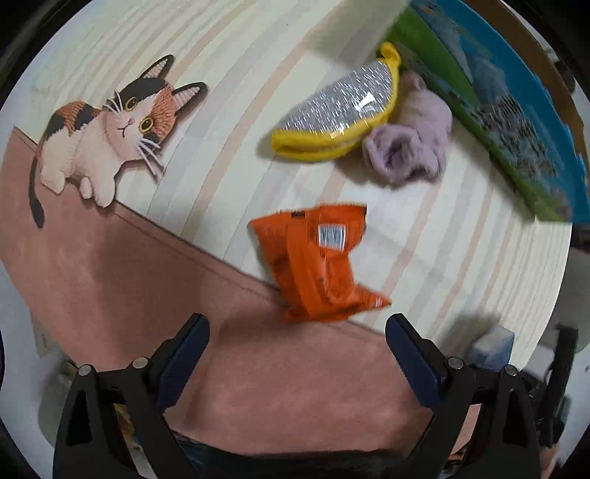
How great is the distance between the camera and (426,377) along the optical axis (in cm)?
6.2

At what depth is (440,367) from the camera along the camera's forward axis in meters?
0.06

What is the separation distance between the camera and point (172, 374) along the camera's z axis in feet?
0.22

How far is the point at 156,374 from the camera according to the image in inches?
2.31

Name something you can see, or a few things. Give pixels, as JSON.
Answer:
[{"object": "orange packet", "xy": [317, 265]}, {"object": "striped cloth", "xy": [229, 122]}, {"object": "yellow-edged pouch", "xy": [339, 118]}, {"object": "cartoon calico cat", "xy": [107, 136]}, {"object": "lilac fuzzy cloth", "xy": [409, 147]}]

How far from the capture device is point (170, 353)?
0.07 metres

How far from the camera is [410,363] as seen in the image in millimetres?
77

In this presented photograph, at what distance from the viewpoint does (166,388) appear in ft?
0.20

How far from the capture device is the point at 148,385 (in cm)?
5.4
